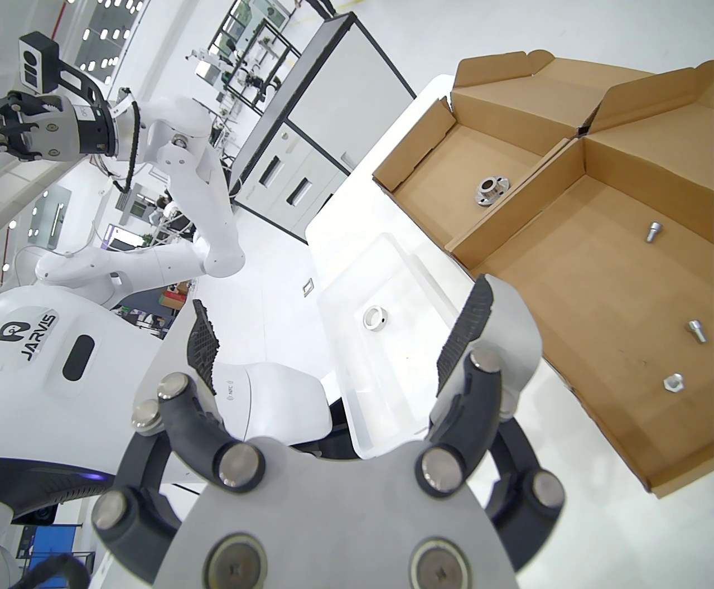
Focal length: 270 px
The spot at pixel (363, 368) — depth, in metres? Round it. 0.51 metres.
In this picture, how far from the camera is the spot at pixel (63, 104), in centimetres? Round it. 27 centimetres.
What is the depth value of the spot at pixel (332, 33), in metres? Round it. 0.79 metres.
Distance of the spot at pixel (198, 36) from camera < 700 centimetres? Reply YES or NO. YES.
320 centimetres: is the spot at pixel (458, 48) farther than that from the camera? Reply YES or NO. NO.
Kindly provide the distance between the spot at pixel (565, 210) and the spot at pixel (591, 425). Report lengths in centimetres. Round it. 27 centimetres.
